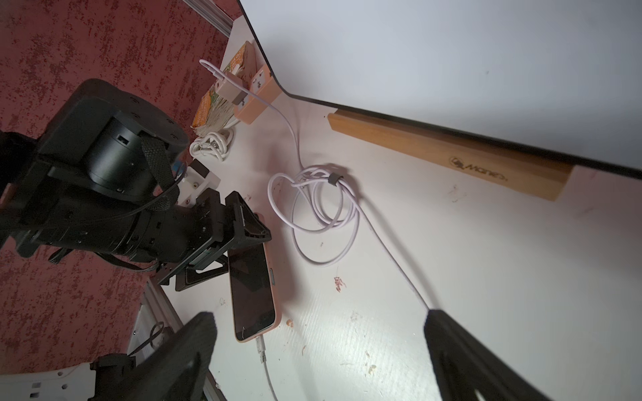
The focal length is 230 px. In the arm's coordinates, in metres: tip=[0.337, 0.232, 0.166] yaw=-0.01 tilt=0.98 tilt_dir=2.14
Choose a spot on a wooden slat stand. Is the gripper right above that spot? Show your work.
Wooden slat stand: at (451, 153)
Going straight down, the gripper lands at: (423, 298)
Error right in the picture ≈ 0.048 m
Error up in the picture ≈ 0.098 m
Picture right, in the arm's axes = (cos(yaw), sin(yaw)) = (cos(-0.01), sin(-0.01)) = (1.000, -0.010)
Picture up, in the arm's axes = (-sin(yaw), cos(yaw)) = (0.010, 1.000)
Move = error right · picture right + error up · picture up = 0.048 · (1.000, -0.010) + 0.098 · (0.010, 1.000) = (0.049, 0.098) m
Target = tip + move = (0.337, 0.232) + (0.049, 0.098) = (0.386, 0.330) m
Distance to move = √(0.049² + 0.098²) = 0.110 m
Lined up (within 0.02 m)? 0.110 ≥ 0.02, so no
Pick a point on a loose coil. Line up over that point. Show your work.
Loose coil: at (323, 205)
Going straight down, the gripper lands at: (423, 298)
Error right in the picture ≈ -0.114 m
Error up in the picture ≈ 0.101 m
Picture right, in the arm's axes = (cos(yaw), sin(yaw)) = (cos(-0.01), sin(-0.01)) = (1.000, -0.010)
Picture up, in the arm's axes = (-sin(yaw), cos(yaw)) = (0.010, 1.000)
Move = error right · picture right + error up · picture up = -0.114 · (1.000, -0.010) + 0.101 · (0.010, 1.000) = (-0.113, 0.102) m
Target = tip + move = (0.337, 0.232) + (-0.113, 0.102) = (0.224, 0.334) m
Distance to move = √((-0.113)² + 0.102²) = 0.152 m
Already lined up (within 0.02 m)? 0.152 ≥ 0.02, so no
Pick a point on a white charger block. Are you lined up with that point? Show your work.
White charger block: at (231, 89)
Going straight down, the gripper lands at: (423, 298)
Error right in the picture ≈ -0.275 m
Error up in the picture ≈ 0.321 m
Picture right, in the arm's axes = (cos(yaw), sin(yaw)) = (cos(-0.01), sin(-0.01)) = (1.000, -0.010)
Picture up, in the arm's axes = (-sin(yaw), cos(yaw)) = (0.010, 1.000)
Move = error right · picture right + error up · picture up = -0.275 · (1.000, -0.010) + 0.321 · (0.010, 1.000) = (-0.272, 0.324) m
Target = tip + move = (0.337, 0.232) + (-0.272, 0.324) = (0.065, 0.556) m
Distance to move = √((-0.272)² + 0.324²) = 0.423 m
Lined up (within 0.02 m)? 0.423 ≥ 0.02, so no
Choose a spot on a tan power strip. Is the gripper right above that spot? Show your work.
Tan power strip: at (254, 103)
Going straight down, the gripper lands at: (423, 298)
Error right in the picture ≈ -0.255 m
Error up in the picture ≈ 0.306 m
Picture right, in the arm's axes = (cos(yaw), sin(yaw)) = (cos(-0.01), sin(-0.01)) = (1.000, -0.010)
Picture up, in the arm's axes = (-sin(yaw), cos(yaw)) = (0.010, 1.000)
Move = error right · picture right + error up · picture up = -0.255 · (1.000, -0.010) + 0.306 · (0.010, 1.000) = (-0.252, 0.309) m
Target = tip + move = (0.337, 0.232) + (-0.252, 0.309) = (0.085, 0.541) m
Distance to move = √((-0.252)² + 0.309²) = 0.399 m
Lined up (within 0.02 m)? 0.399 ≥ 0.02, so no
